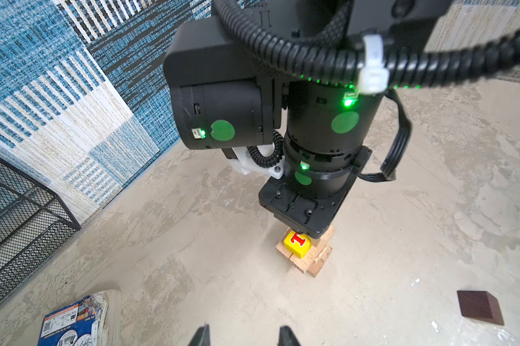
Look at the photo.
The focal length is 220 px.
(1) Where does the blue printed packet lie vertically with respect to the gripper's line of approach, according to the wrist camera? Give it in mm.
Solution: 266 millimetres down
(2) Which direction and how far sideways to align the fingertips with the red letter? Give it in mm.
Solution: 74 millimetres right
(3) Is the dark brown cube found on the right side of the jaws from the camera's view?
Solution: yes
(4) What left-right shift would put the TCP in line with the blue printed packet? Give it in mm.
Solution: 272 millimetres left
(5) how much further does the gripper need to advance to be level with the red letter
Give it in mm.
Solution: 173 millimetres
